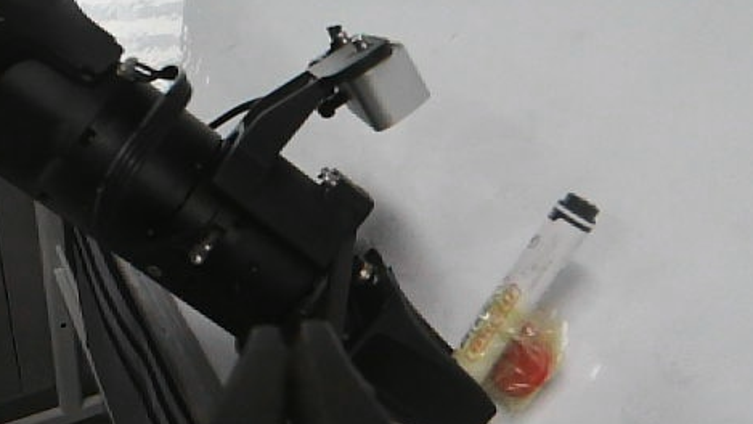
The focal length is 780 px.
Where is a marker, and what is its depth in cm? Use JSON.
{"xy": [561, 235], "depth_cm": 32.3}
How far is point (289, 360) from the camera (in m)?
0.098
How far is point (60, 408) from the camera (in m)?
1.311
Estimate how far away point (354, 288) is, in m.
0.280
